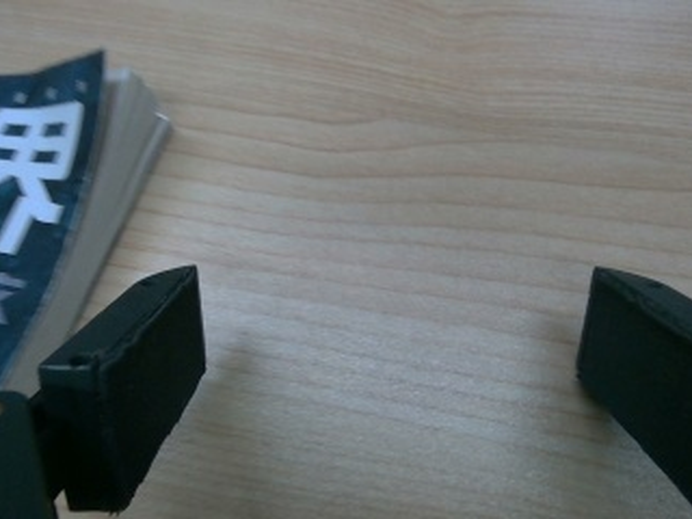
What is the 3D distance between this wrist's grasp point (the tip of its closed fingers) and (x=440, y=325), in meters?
0.015

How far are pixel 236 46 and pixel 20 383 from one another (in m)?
0.114

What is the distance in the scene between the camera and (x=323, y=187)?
0.414 ft

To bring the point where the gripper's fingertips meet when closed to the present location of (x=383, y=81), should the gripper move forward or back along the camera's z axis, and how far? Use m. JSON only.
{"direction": "forward", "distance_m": 0.029}

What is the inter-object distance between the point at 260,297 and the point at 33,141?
72 mm

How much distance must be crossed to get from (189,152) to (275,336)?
0.201 feet

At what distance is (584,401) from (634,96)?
9.0 centimetres

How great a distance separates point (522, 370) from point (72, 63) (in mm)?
132

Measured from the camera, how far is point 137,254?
0.121 meters

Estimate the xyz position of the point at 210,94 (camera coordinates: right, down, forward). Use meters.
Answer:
(-0.041, -0.051, 0.143)

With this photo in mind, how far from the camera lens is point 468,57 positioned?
14.4 centimetres

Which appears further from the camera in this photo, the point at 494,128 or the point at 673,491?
the point at 494,128

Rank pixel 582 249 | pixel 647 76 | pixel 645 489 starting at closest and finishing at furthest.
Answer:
1. pixel 645 489
2. pixel 582 249
3. pixel 647 76

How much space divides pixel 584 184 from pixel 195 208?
0.337ft

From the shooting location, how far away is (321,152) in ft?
0.430

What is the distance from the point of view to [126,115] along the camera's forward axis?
0.117 meters

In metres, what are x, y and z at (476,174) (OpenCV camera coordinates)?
(0.035, -0.023, 0.125)

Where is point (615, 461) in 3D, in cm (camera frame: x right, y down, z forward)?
(5.5, 4.1, 9.4)

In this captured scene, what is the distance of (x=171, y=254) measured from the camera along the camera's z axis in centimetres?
12.0

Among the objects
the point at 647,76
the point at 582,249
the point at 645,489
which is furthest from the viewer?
the point at 647,76

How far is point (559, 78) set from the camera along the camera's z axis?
0.138 meters

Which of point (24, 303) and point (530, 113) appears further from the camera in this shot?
point (530, 113)

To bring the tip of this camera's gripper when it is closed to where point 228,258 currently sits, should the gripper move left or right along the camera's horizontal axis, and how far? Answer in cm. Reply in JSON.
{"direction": "left", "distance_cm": 3.9}

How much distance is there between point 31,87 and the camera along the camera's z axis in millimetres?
129

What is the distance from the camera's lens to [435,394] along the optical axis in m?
0.102

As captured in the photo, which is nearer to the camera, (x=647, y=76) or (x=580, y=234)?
(x=580, y=234)

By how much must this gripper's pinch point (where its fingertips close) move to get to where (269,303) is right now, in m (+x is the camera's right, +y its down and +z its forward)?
(-0.028, 0.004, 0.001)
